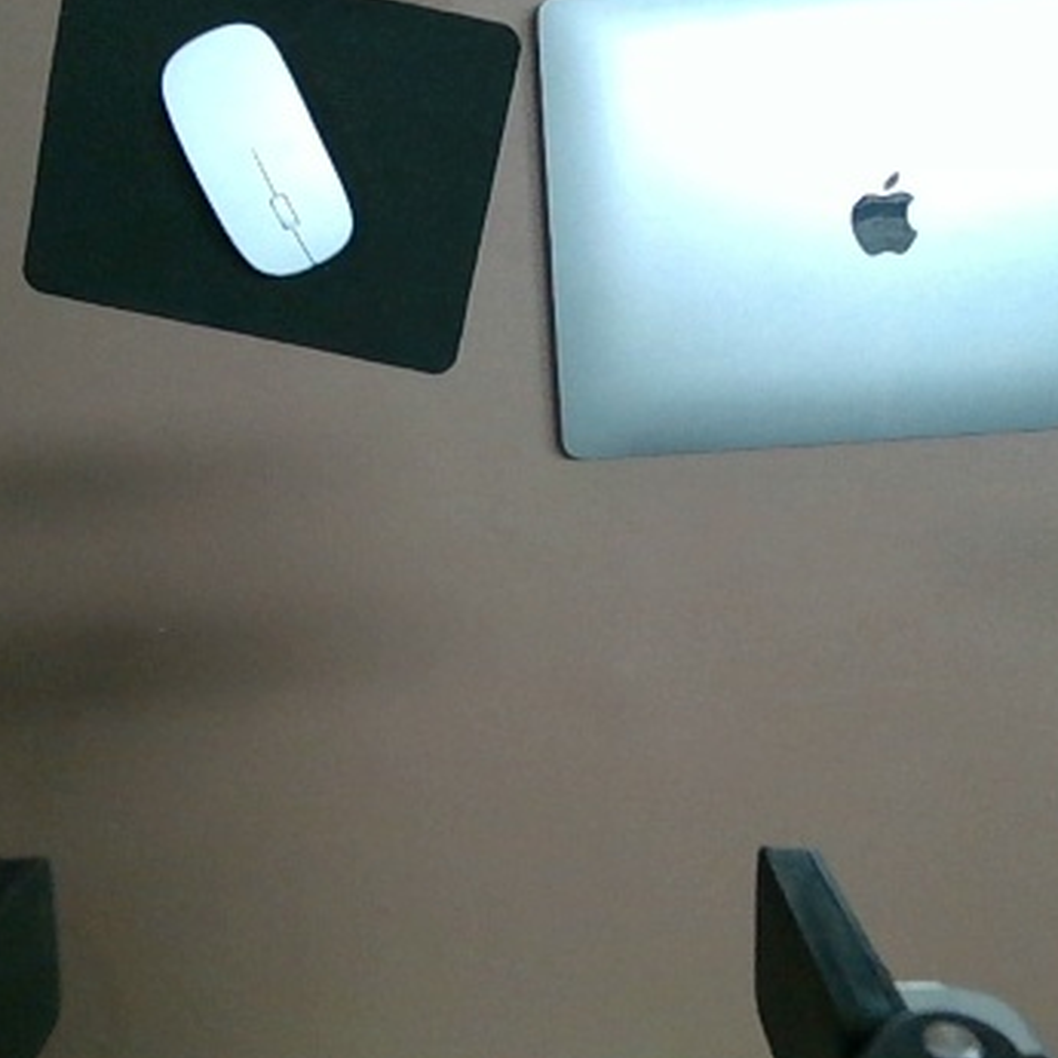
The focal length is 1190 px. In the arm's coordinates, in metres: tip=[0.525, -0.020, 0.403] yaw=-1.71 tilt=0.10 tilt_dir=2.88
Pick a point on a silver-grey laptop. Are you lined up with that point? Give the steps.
Silver-grey laptop: at (857, 210)
Spot straight below the gripper: (477, 398)
Gap right in the image ≈ 0.176 m
Gap up in the image ≈ 0.085 m
Image right, in the arm's axes = (cos(yaw), sin(yaw)) = (cos(-1.71), sin(-1.71)) = (-0.139, -0.990)
Image up, in the arm's axes = (-sin(yaw), cos(yaw)) = (0.990, -0.139)
Move = gap right · image right + gap up · image up = 0.176 · (-0.139, -0.990) + 0.085 · (0.990, -0.139) = (0.060, -0.186) m
Goal = tip + move = (0.525, -0.020) + (0.060, -0.186) = (0.585, -0.206) m
Distance to move = √(0.060² + (-0.186)²) = 0.195 m
Lined up (within 0.02 m)? 0.195 ≥ 0.02, so no
